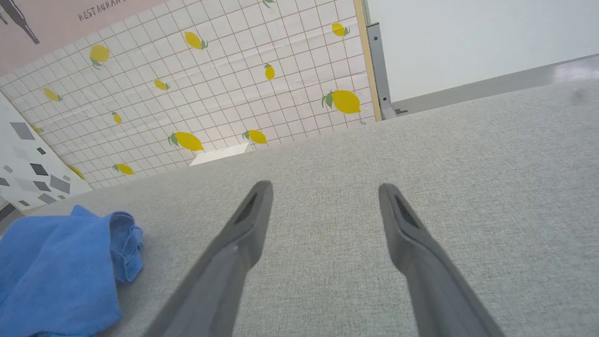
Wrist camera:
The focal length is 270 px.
Need depth of the point at (37,153) from the camera. Tell me briefly. About 110.5 cm.
Tell which is farther away: the point at (57,145) or the point at (492,146). Tell me briefly. Farther: the point at (57,145)
So how far away from us is the point at (346,47) in this picture? Tell me briefly. It's about 74.1 cm away.
How do the point at (349,165) and the point at (317,34) compare, which is closer to the camera? Tell me briefly. The point at (349,165) is closer to the camera.
